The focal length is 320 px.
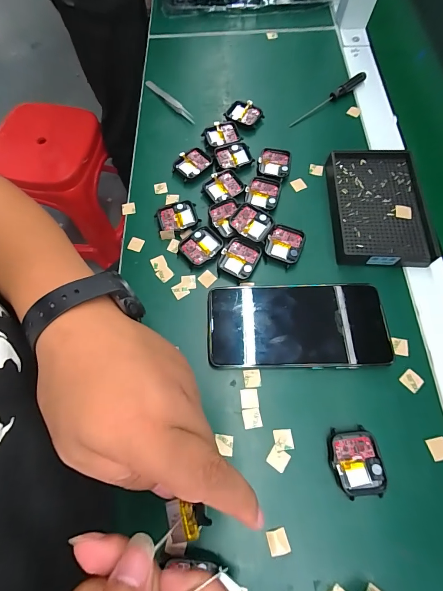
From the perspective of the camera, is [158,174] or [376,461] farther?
[158,174]

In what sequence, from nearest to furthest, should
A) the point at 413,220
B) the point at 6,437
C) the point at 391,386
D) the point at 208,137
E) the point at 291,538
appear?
the point at 6,437, the point at 291,538, the point at 391,386, the point at 413,220, the point at 208,137

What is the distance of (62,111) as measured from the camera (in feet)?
2.561

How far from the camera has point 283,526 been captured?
275 millimetres

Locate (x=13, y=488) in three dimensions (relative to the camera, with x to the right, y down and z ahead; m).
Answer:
(-0.127, 0.114, 0.197)

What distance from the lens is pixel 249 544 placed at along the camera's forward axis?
0.894ft

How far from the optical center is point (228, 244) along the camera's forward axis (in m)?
0.343

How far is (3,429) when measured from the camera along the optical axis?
192mm

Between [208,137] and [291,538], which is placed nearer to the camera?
[291,538]

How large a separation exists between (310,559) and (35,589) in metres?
0.191

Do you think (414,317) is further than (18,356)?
Yes

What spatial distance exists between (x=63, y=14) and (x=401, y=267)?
30.13 inches

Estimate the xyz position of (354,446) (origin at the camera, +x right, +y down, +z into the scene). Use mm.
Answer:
(106, 119, 287)

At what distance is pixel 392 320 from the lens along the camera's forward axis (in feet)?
1.080

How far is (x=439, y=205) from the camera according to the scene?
0.887 meters

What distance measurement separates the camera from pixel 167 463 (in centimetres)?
16.4

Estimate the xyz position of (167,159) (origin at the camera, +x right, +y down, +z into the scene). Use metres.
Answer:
(-0.070, -0.178, 0.388)

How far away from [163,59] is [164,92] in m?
0.083

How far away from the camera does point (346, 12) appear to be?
18.25 inches

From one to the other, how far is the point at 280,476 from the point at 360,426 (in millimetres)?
79

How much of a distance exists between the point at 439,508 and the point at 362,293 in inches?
6.84

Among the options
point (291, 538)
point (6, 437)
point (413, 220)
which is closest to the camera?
point (6, 437)

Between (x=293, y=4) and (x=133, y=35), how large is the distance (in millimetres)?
284
